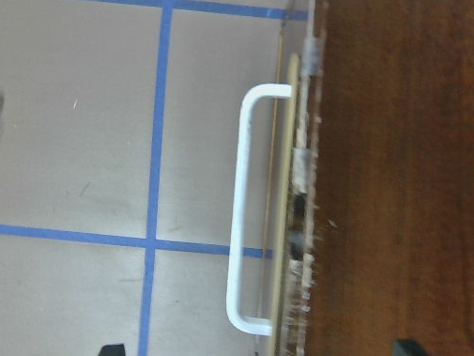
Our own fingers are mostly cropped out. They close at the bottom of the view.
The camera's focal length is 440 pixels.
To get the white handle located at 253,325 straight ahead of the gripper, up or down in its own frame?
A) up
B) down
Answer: B) down
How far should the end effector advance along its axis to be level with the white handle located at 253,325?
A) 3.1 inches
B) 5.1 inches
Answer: B) 5.1 inches
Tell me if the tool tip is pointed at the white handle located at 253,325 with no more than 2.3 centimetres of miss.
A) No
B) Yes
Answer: A) No
